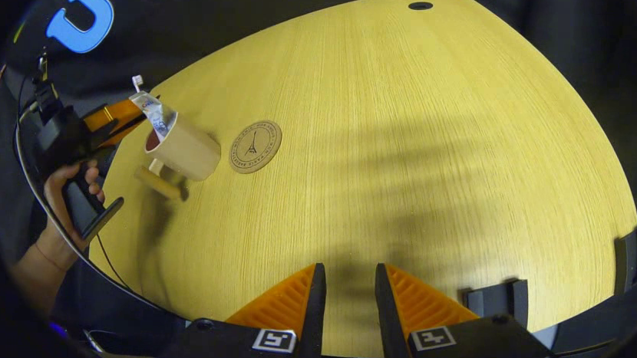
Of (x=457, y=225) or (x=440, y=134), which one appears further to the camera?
(x=440, y=134)

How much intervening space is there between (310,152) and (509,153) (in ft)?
0.766

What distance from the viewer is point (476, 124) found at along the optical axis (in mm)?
226

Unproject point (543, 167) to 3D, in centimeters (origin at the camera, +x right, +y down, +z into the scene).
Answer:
(22.4, -0.7, 17.1)

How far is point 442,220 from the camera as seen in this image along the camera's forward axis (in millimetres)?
206

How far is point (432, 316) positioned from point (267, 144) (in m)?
0.315

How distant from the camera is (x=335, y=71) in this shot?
1.192 ft

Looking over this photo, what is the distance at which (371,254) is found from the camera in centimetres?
22.3

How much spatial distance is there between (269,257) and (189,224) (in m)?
0.171

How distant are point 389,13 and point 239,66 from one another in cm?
37.8

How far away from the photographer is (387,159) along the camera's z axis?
0.259 m

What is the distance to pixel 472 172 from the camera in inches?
8.26

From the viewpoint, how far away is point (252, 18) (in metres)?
0.528

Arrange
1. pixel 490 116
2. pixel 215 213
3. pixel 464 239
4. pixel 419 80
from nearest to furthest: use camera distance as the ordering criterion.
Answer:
pixel 464 239 → pixel 490 116 → pixel 419 80 → pixel 215 213

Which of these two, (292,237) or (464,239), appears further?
(292,237)

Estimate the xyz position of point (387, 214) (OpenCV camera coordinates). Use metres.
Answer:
(0.067, 0.040, 0.234)

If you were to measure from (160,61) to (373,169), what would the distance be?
85.3 centimetres

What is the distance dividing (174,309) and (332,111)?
1.398 ft

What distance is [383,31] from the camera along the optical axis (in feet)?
1.209

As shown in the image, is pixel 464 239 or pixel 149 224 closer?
pixel 464 239

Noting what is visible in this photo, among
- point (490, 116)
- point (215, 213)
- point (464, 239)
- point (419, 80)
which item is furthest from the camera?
point (215, 213)

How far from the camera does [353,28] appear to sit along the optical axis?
0.411m

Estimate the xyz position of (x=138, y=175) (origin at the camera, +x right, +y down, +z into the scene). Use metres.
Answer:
(-0.261, 0.000, 0.288)
